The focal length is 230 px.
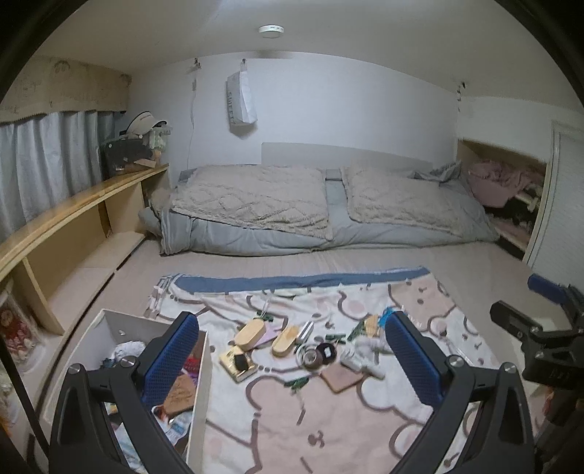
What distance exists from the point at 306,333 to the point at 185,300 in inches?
13.37

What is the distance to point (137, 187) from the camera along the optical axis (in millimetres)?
823

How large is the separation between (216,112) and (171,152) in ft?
1.151

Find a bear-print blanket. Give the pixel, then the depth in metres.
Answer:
(328,412), 0.341 metres

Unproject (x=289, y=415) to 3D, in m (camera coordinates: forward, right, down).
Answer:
(0.338, 0.000, 0.308)

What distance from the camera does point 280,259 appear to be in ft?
2.856

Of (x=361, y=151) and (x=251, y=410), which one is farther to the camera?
(x=361, y=151)

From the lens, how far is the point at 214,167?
1.069 m

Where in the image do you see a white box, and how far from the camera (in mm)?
(199,393), 281 mm

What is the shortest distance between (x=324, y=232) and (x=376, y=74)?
104.8cm

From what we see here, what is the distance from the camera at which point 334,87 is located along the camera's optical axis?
0.998 meters

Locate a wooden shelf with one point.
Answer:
(70, 216)

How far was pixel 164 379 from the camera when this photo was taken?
0.230 ft

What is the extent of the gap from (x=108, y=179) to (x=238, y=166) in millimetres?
698

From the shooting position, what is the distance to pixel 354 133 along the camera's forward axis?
1139 mm

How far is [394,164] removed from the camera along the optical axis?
1.232 meters

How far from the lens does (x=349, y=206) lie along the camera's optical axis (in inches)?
40.64

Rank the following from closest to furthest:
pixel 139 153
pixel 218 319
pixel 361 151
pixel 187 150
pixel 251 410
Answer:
1. pixel 251 410
2. pixel 218 319
3. pixel 139 153
4. pixel 187 150
5. pixel 361 151

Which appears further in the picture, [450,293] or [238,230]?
[238,230]

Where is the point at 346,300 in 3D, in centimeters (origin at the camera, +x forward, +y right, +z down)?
(62.4, 16.3, 14.4)
